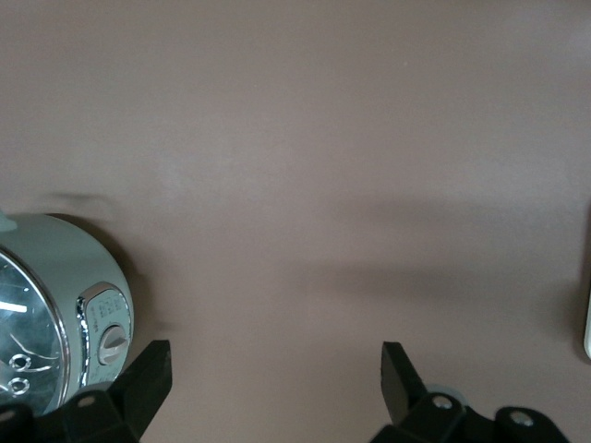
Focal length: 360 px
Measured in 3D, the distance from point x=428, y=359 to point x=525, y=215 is 8.3 in.
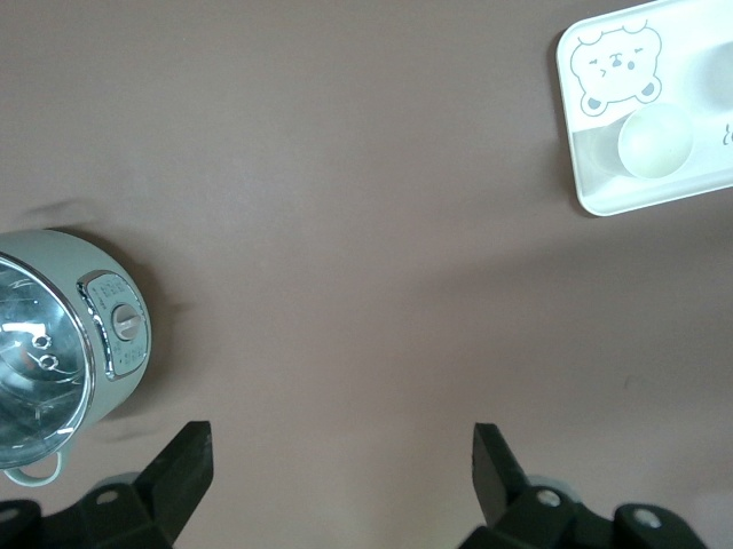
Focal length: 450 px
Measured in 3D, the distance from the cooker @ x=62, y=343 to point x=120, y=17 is 14.9 in.
